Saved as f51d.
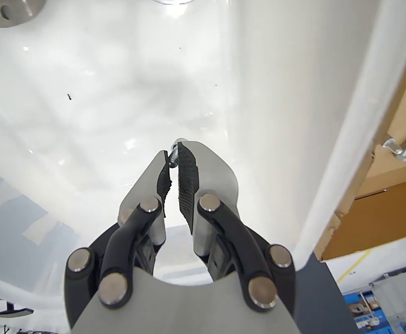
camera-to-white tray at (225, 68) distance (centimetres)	13.0
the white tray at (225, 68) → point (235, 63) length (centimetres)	0.7
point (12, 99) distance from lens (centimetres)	12.1
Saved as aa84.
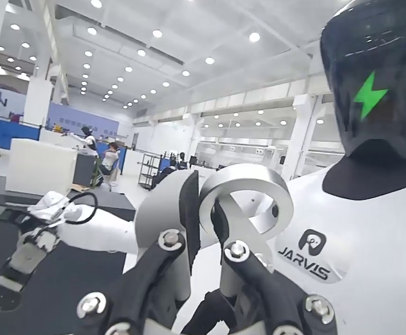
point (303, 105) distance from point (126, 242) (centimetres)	686.8
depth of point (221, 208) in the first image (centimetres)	8.6
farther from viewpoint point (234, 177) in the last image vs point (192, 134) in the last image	point (192, 134) in the last image
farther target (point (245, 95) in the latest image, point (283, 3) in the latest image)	point (245, 95) in the latest image
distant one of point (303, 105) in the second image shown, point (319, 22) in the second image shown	point (303, 105) in the second image shown
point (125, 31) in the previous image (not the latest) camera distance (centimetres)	10.5
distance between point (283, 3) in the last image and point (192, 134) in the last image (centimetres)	447.9
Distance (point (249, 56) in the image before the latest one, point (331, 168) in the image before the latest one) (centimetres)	9.3
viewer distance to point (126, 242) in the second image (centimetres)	57.9
